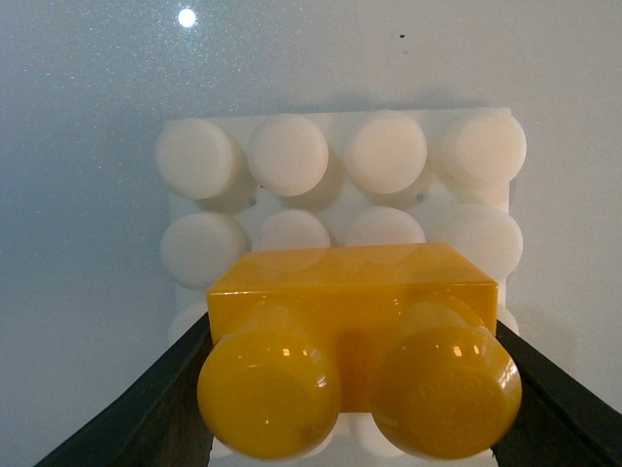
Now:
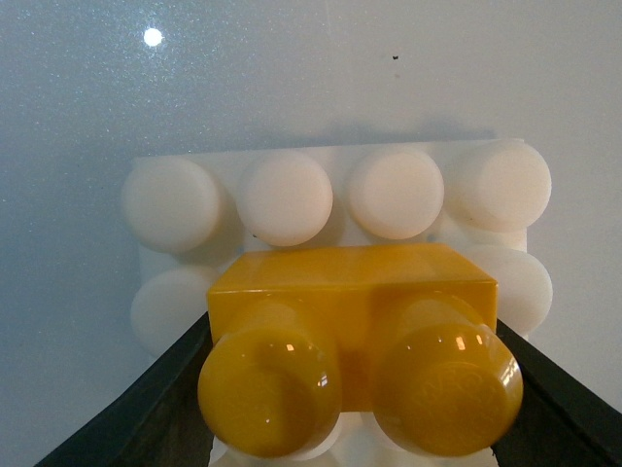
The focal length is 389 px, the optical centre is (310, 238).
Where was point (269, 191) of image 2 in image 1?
[275, 149]
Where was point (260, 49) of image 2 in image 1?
[278, 33]
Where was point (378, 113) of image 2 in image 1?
[379, 89]
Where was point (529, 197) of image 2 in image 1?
[504, 160]
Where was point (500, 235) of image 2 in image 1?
[482, 197]
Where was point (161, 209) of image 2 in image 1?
[188, 163]
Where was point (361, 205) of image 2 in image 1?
[353, 164]
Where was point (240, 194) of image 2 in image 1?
[252, 152]
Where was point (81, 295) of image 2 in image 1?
[124, 242]
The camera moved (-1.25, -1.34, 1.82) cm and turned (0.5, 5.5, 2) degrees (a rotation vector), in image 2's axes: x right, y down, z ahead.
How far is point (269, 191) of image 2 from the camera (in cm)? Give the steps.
Match in image 1: (275, 149)
Lens distortion: small
With the camera's turn undone = (275, 149) rotated by (-0.5, -5.5, -2) degrees = (234, 153)
Shift in y = 153 − 191 = -38 px
Pixels from centre = 153 − 238 = -85 px
Depth = (focal length × move down − pixels from centre × move ahead) ÷ shift = (389 × (-1.34) − (-85) × 1.82) ÷ (-38) = (-521.26 − (-154.7)) ÷ (-38) = -366.56 ÷ (-38) = 9.6 cm
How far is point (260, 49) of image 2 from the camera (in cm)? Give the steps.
Match in image 1: (278, 33)
Lens distortion: small
With the camera's turn undone = (278, 33) rotated by (-0.5, -5.5, -2) degrees = (233, 36)
Shift in x = 233 − 260 = -27 px
Pixels from centre = 233 − 310 = -77 px
Depth = (focal length × move right − pixels from centre × move ahead) ÷ shift = (389 × (-1.25) − (-77) × 1.82) ÷ (-27) = (-486.25 − (-140.14)) ÷ (-27) = -346.11 ÷ (-27) = 12.8 cm
